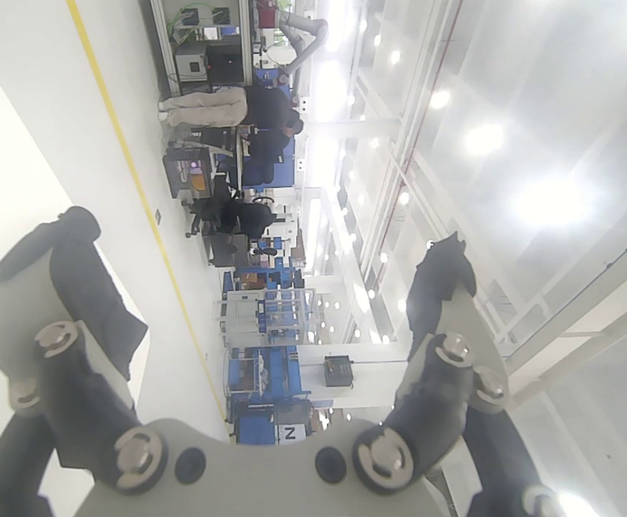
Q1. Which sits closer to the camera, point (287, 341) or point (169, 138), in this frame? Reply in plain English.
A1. It looks like point (169, 138) is nearer.

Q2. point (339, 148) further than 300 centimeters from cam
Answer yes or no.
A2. yes

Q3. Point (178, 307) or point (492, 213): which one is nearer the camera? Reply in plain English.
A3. Point (178, 307) is closer.

